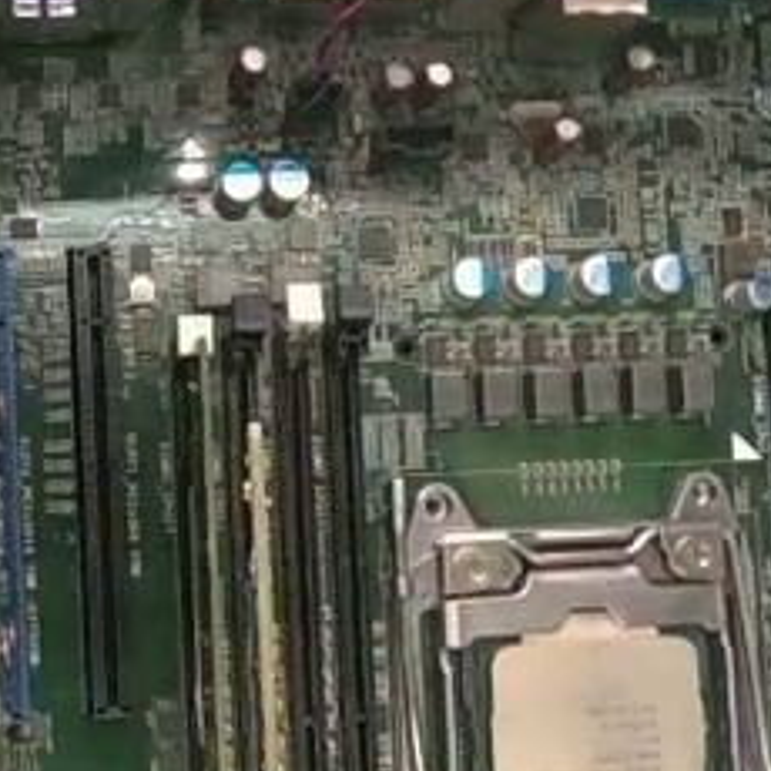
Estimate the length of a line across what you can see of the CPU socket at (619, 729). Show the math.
Actual size ~ 7.5 cm
Edges: (400, 745), (761, 719)
Size in the image = sqrt((761 - 400)**2 + (745 - 719)**2) = 362 px
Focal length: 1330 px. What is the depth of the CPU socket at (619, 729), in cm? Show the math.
Distance from the camera = focal length * actual size / size in the image = 1330 * 7.5 / 362 = 27.6 cm
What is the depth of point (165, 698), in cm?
26.1
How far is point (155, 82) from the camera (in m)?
0.27
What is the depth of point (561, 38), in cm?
26.1
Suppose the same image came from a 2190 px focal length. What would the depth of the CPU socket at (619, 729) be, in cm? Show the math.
Distance from the camera = focal length * actual size / size in the image = 2190 * 7.5 / 362 = 45.4 cm
